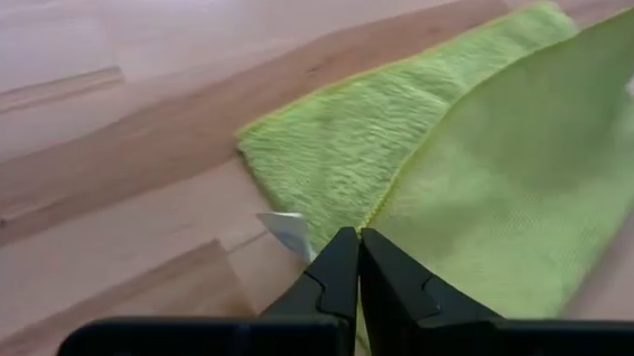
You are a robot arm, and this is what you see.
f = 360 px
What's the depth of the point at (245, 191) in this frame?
0.174 meters
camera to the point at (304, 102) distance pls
0.200 meters
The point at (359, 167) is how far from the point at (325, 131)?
0.026 meters
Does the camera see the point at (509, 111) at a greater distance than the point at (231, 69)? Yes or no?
yes
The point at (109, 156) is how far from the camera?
0.165 meters
